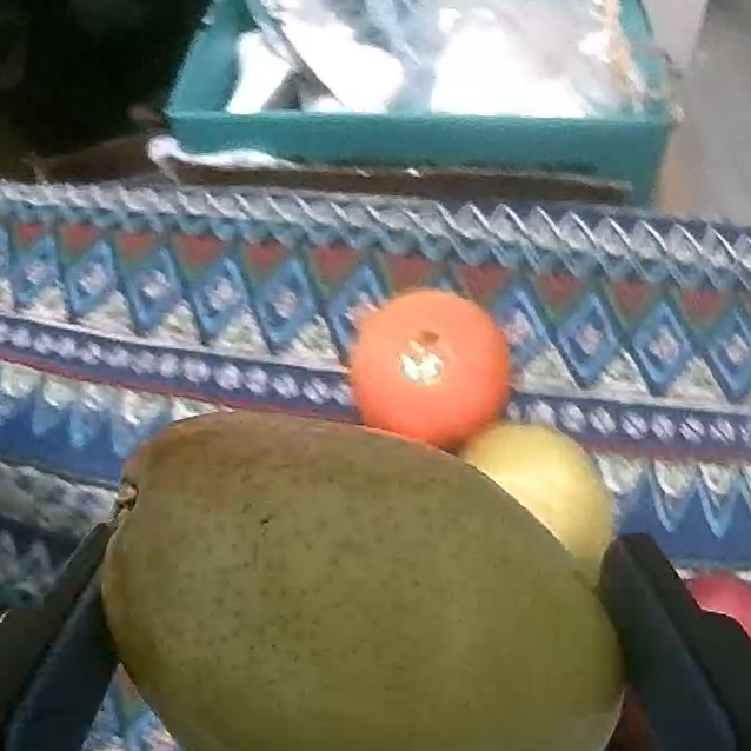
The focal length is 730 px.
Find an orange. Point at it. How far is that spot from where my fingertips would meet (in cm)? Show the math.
Where the fingertips would meet: at (376, 552), depth ≈ 12.9 cm
Orange: at (431, 363), depth ≈ 27.5 cm
Ahead = object depth - fingertip depth = 27.5 - 12.9 = 14.6 cm
Right of the fingertips ≈ 2.2 cm
Down from the fingertips ≈ -3.2 cm
Distance = √(ahead² + right² + down²) = √(14.6² + 2.2² + (-3.2)²) = 15.1 cm
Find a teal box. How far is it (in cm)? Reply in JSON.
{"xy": [580, 145], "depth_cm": 45.6}
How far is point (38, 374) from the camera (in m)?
0.337
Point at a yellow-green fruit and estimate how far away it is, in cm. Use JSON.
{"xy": [385, 660], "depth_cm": 7.4}
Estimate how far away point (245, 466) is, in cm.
8.8
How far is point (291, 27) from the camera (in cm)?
50.8
